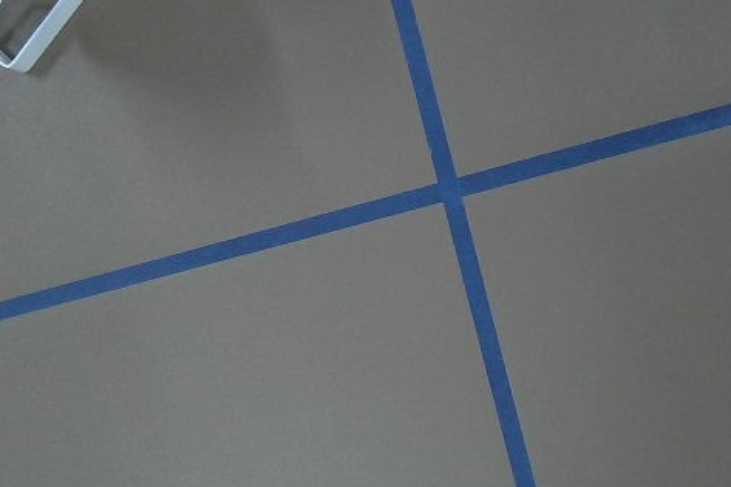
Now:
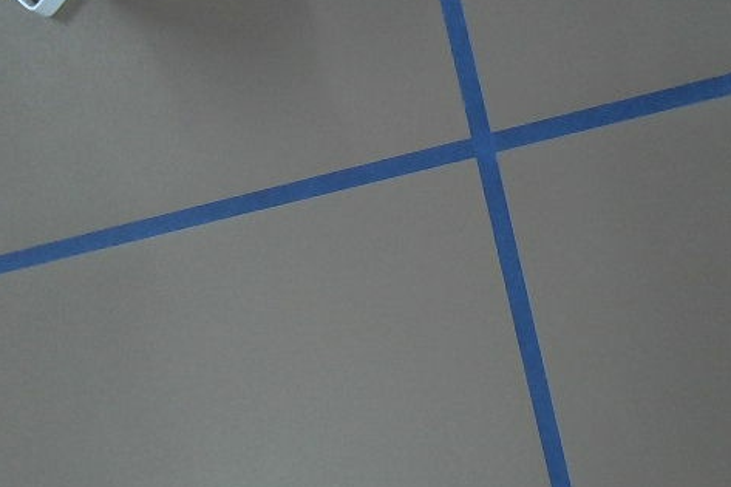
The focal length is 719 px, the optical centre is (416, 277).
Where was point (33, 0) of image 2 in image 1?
[9, 57]
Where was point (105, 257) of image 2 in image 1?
[86, 305]
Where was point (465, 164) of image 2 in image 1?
[433, 209]
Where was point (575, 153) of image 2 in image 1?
[540, 196]
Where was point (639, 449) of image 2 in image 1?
[611, 485]
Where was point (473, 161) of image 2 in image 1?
[440, 206]
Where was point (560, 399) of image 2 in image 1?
[532, 437]
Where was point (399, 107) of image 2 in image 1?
[366, 154]
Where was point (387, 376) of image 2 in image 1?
[362, 417]
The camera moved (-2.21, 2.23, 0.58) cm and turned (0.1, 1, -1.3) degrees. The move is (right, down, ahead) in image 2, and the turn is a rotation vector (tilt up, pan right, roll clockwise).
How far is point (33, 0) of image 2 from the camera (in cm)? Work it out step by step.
Match in image 1: (9, 57)
Lens distortion: small
Without the rotation = (9, 57) rotated by (-0.1, -1, 1.3) degrees = (-2, 47)
Parallax in y = 47 − 0 = 47 px
Pixels from centre = 47 − 277 = -230 px
Depth = (focal length × move down − pixels from centre × move ahead) ÷ parallax = (719 × 2.23 − (-230) × 0.58) ÷ 47 = (1603.37 − (-133.4)) ÷ 47 = 1736.77 ÷ 47 = 37.0 cm
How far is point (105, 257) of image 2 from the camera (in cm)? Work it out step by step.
Match in image 1: (86, 305)
Lens distortion: small
Without the rotation = (86, 305) rotated by (-0.1, -1, 1.3) degrees = (70, 299)
Parallax in y = 299 − 257 = 42 px
Pixels from centre = 299 − 277 = 22 px
Depth = (focal length × move down − pixels from centre × move ahead) ÷ parallax = (719 × 2.23 − 22 × 0.58) ÷ 42 = (1603.37 − 12.76) ÷ 42 = 1590.61 ÷ 42 = 37.9 cm
